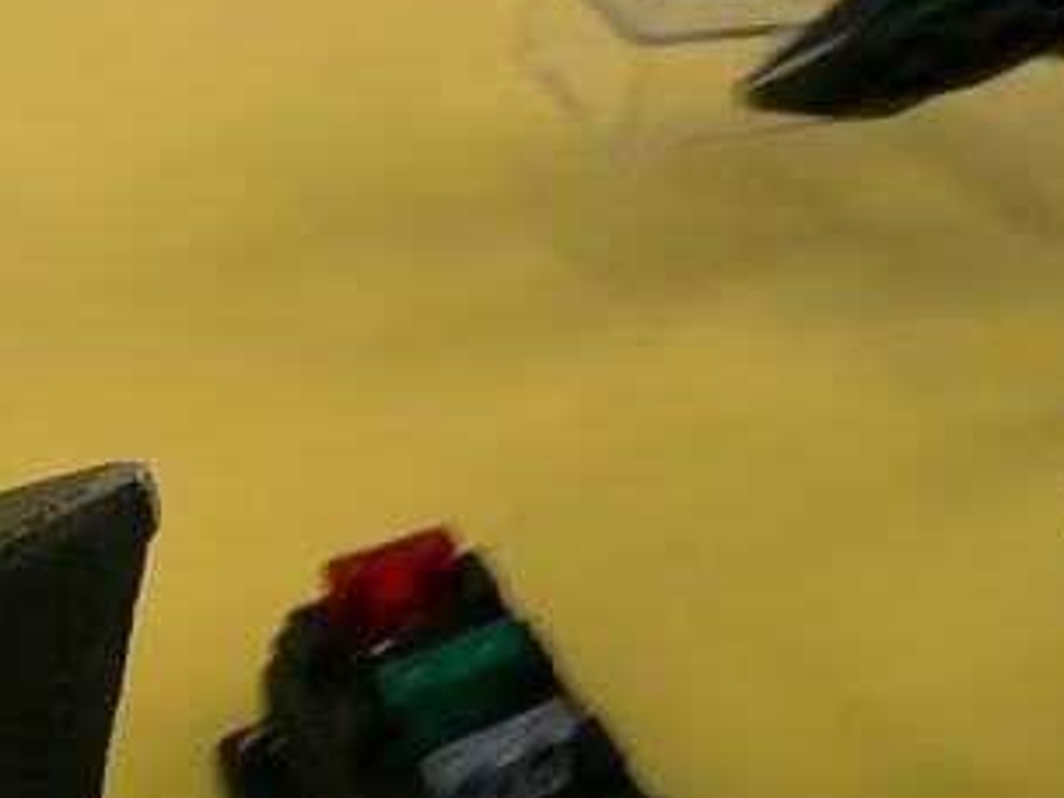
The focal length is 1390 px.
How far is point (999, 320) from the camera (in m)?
0.304
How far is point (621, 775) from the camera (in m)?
0.167
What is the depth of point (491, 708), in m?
0.174
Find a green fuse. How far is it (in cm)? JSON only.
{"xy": [446, 691], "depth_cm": 17.2}
